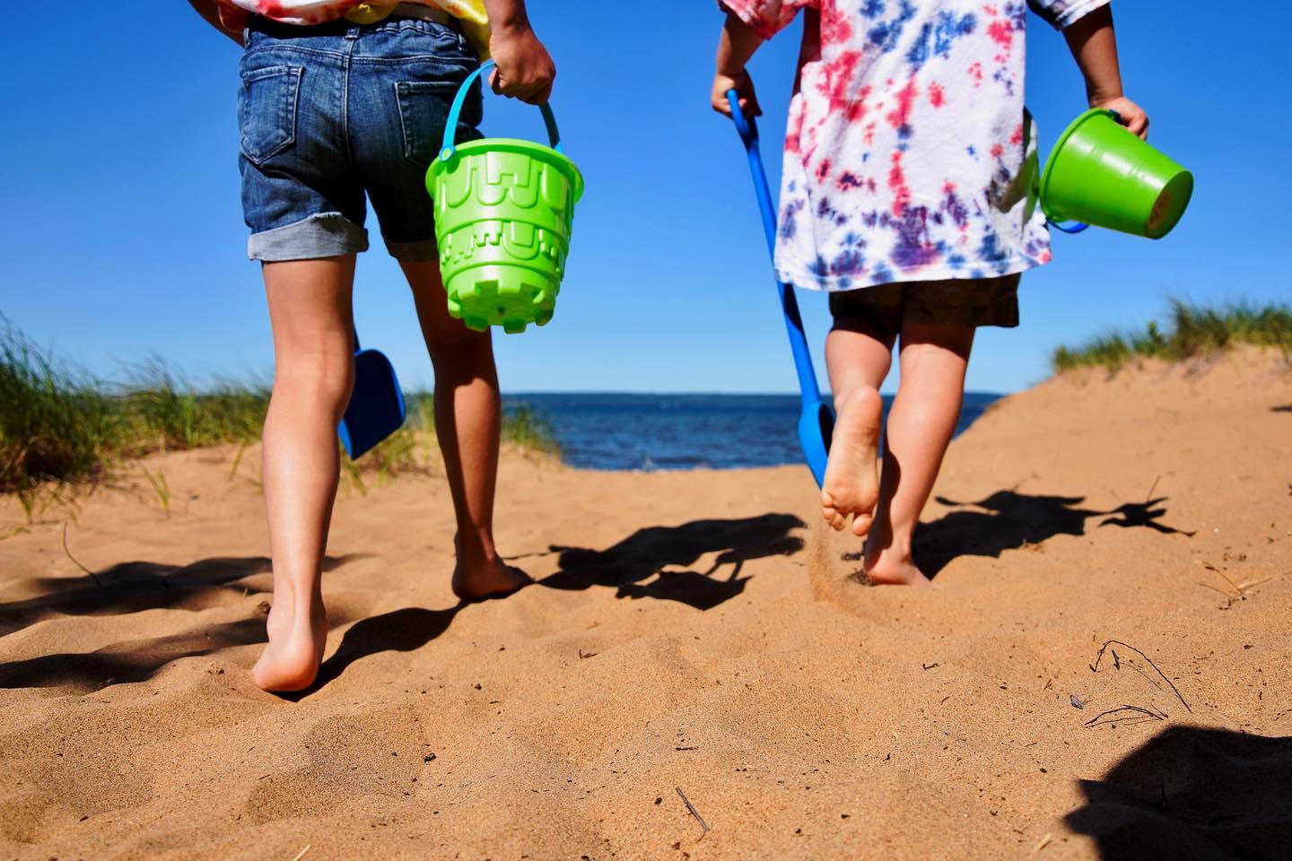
the green sand bucket located at <501, 223> major axis length: 1.0 ft
the green sand bucket located at <501, 223> physical width: 0.5 ft
farther item, the green sand bucket located at <501, 223> vs the blue plastic shovel located at <790, 306>: the blue plastic shovel
3D distance between the green sand bucket located at <501, 223> and the blue plastic shovel located at <790, 306>: 1.8 ft
